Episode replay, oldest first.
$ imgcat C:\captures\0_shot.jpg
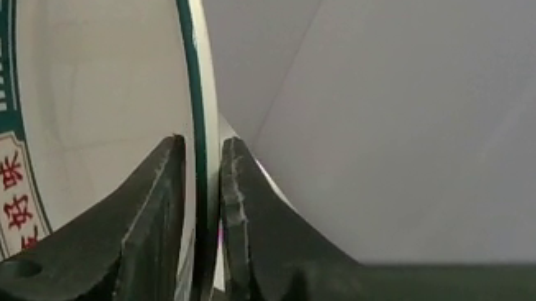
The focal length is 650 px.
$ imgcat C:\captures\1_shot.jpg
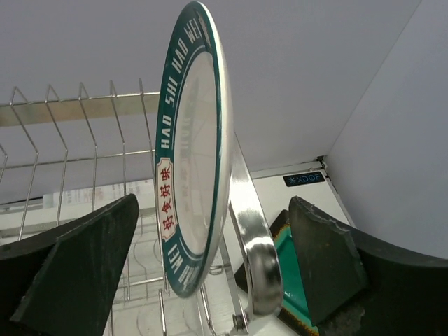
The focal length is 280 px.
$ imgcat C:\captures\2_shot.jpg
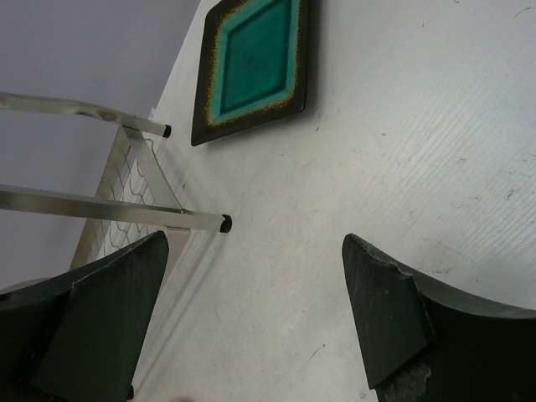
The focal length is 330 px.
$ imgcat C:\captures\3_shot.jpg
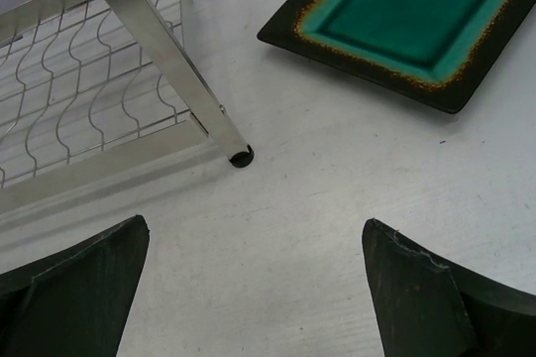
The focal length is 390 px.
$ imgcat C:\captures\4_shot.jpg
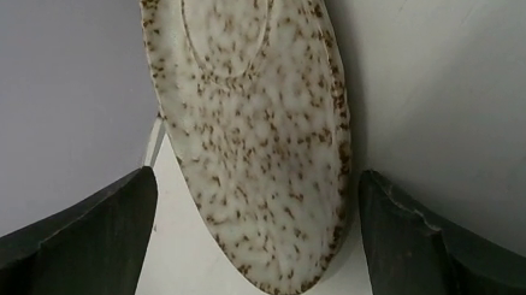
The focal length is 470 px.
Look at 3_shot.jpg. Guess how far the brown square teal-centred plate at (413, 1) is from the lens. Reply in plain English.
The camera depth at the brown square teal-centred plate at (413, 1) is 36.1 centimetres.
